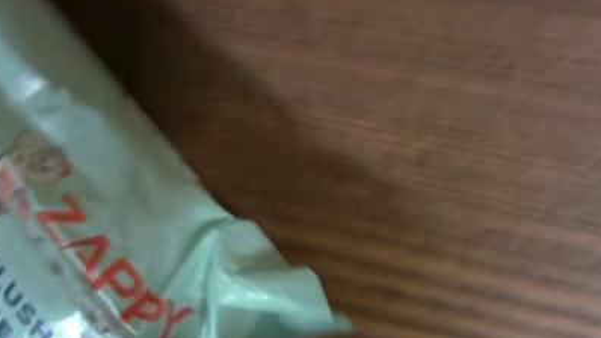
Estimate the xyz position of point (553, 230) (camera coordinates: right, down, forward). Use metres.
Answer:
(0.046, 0.011, 0.091)

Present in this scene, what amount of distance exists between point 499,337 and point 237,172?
0.200 feet

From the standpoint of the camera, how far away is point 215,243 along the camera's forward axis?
0.279 feet

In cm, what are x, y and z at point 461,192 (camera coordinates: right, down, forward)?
(3.0, 0.5, 9.4)

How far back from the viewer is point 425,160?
0.10 m

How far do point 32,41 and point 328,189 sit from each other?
60mm

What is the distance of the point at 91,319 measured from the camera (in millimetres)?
73

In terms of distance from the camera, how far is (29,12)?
0.09 meters

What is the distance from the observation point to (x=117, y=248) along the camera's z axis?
3.07 inches

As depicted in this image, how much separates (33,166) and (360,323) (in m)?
0.07

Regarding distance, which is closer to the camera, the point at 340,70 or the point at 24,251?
the point at 24,251

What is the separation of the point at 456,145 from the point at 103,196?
6.4 centimetres

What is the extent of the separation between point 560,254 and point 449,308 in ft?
0.07

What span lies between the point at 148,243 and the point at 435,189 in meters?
0.05

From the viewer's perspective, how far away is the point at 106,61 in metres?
0.11

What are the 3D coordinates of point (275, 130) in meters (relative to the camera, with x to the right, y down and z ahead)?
(-0.005, -0.008, 0.100)

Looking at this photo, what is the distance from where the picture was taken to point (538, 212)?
9.1 cm

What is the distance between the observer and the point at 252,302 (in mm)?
82

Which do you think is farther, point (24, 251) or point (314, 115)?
point (314, 115)

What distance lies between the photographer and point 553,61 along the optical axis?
3.52 inches
